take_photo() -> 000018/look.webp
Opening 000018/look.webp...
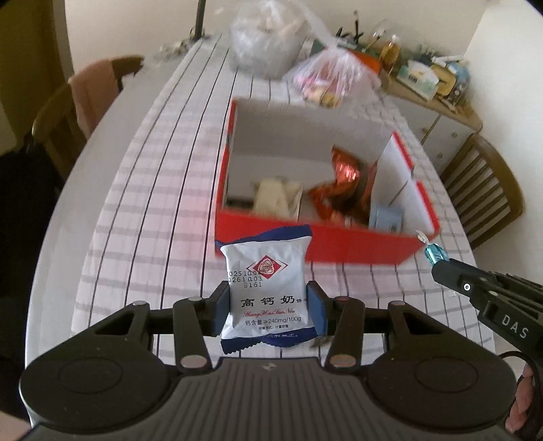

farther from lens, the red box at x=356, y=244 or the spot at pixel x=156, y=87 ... the spot at pixel x=156, y=87
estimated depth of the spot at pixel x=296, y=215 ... 30 cm
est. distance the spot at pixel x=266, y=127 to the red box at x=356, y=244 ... 23 cm
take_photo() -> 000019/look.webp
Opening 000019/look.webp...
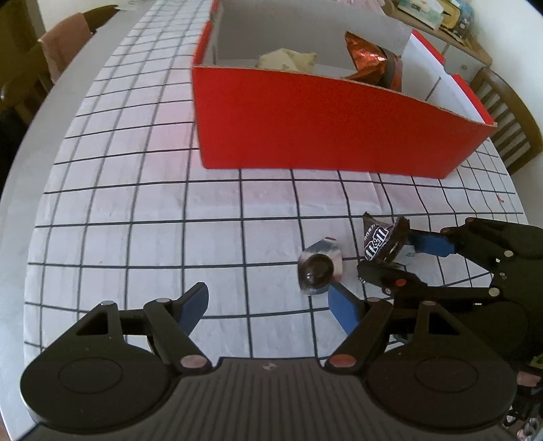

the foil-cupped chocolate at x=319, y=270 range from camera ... 18 cm
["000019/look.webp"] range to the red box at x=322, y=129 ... 17 cm
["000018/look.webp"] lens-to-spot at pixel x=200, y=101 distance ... 49 cm
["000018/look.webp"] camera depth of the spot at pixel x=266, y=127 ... 38 cm
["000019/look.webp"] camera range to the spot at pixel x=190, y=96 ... 25 cm
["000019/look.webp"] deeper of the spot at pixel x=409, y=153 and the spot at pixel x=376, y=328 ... the spot at pixel x=409, y=153
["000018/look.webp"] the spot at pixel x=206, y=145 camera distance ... 42 cm
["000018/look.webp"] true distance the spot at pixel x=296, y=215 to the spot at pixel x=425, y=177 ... 39 cm
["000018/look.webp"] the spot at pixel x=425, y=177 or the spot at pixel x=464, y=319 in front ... the spot at pixel x=464, y=319
